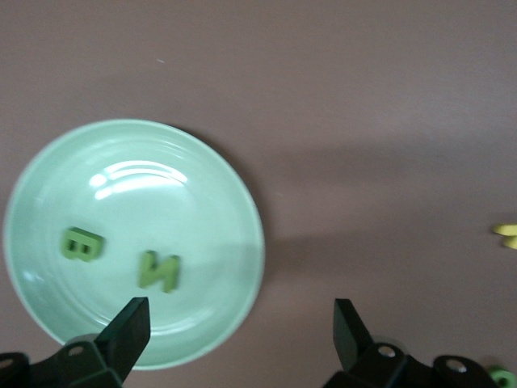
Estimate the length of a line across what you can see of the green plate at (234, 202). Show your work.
Real size ≈ 20.0 cm
Edges: (11, 198), (260, 285)
Size in the image = √((260 − 11)² + (285 − 198)²) = 264 px
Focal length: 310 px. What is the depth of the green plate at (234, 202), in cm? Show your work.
Depth = focal length × real size ÷ size in the image = 310 × 20.0 ÷ 264 = 23.5 cm
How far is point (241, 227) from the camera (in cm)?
25.1
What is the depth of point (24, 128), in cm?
25.4
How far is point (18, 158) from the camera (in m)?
0.26
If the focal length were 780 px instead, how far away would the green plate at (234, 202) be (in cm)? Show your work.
Depth = focal length × real size ÷ size in the image = 780 × 20.0 ÷ 264 = 59.1 cm
